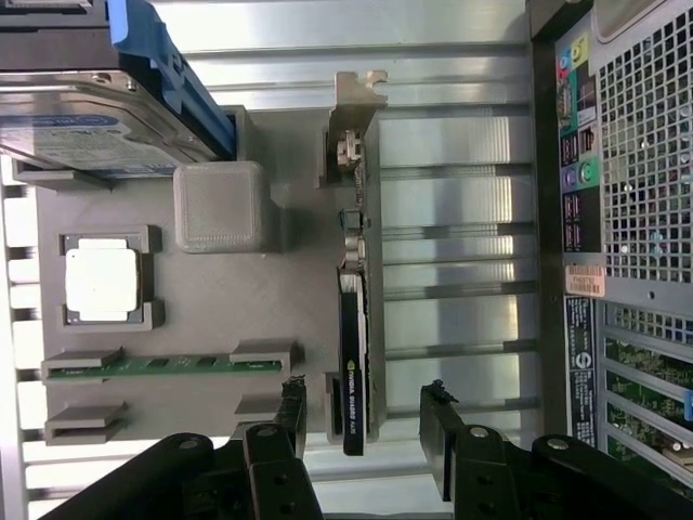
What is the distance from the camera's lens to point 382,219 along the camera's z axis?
283 millimetres

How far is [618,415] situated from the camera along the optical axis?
25.8 centimetres

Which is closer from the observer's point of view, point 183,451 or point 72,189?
point 183,451

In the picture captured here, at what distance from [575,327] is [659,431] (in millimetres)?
70

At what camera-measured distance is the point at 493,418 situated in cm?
28.8

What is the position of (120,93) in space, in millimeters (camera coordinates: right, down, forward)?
(-72, -55, 135)

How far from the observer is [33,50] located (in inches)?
4.75

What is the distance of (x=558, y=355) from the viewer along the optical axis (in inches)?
10.70

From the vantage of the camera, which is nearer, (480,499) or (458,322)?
(480,499)

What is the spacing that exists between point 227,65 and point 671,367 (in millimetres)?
301

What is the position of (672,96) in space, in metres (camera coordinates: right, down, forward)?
(0.139, -0.071, 0.179)

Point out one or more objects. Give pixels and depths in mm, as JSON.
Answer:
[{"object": "gpu", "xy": [354, 326], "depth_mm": 200}, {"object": "grey block", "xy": [219, 207], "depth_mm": 132}]

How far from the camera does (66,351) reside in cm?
26.9

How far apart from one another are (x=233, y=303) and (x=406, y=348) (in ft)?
0.386

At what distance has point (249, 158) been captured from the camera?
0.797 feet

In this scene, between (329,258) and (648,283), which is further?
(329,258)

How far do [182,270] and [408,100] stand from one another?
18.4cm

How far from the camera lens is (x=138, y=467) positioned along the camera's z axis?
3.50 inches
